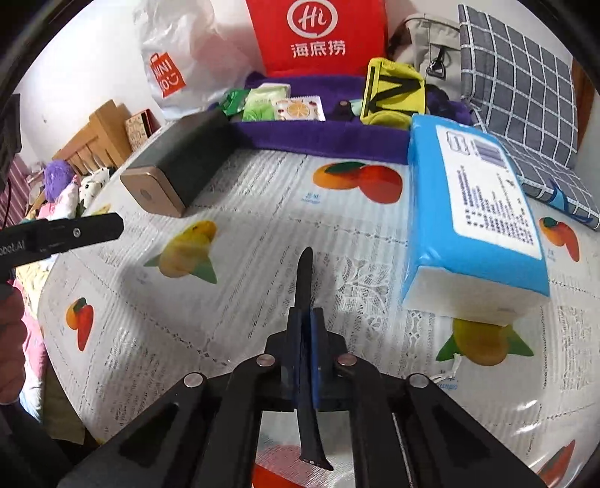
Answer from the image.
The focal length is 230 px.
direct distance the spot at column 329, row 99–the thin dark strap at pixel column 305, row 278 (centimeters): 31.1
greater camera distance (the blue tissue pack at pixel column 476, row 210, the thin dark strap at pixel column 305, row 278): thin dark strap
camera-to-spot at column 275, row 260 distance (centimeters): 16.5
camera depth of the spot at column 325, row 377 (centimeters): 7.1
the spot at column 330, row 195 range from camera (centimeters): 19.3
